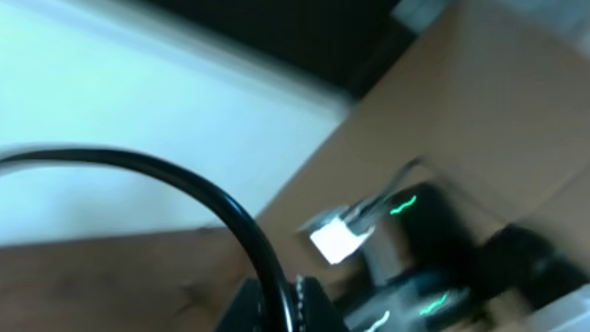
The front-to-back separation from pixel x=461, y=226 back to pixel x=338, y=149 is 62.4 cm.
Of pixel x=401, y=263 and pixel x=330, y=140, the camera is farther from pixel x=330, y=140.
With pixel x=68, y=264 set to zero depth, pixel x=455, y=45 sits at 25.8 cm.
